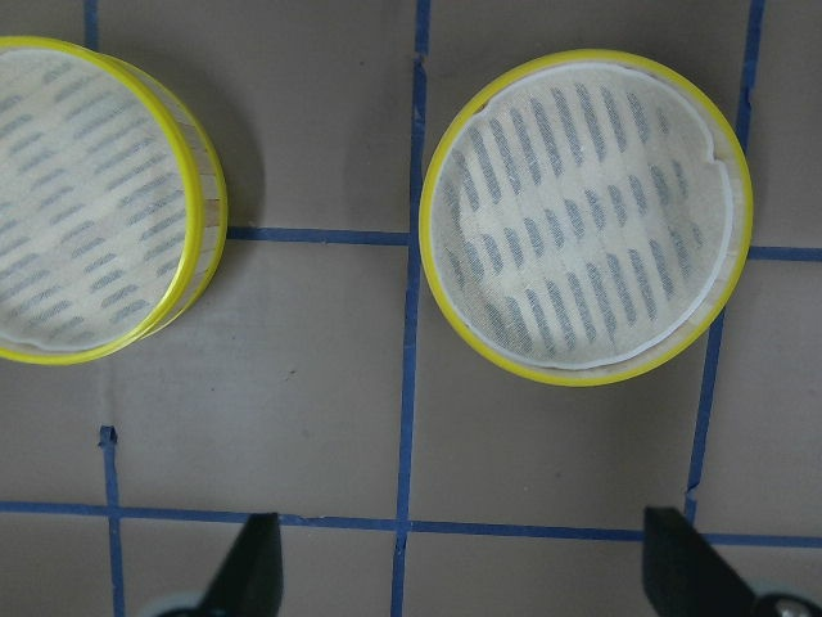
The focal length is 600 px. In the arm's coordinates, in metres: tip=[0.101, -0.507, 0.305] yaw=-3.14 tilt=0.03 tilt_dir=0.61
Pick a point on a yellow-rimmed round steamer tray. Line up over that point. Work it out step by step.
Yellow-rimmed round steamer tray: at (116, 215)
Spot straight below the gripper: (439, 330)
Error right in the picture ≈ -0.234 m
Error up in the picture ≈ 0.094 m
Picture right, in the arm's axes = (cos(yaw), sin(yaw)) = (cos(-3.14), sin(-3.14)) = (-1.000, -0.002)
Picture up, in the arm's axes = (-sin(yaw), cos(yaw)) = (0.002, -1.000)
Move = error right · picture right + error up · picture up = -0.234 · (-1.000, -0.002) + 0.094 · (0.002, -1.000) = (0.234, -0.094) m
Target = tip + move = (0.101, -0.507) + (0.234, -0.094) = (0.335, -0.601) m
Length of the move = √(0.234² + (-0.094)²) = 0.252 m
Lined up before moving (within 0.02 m)? 0.252 ≥ 0.02, so no
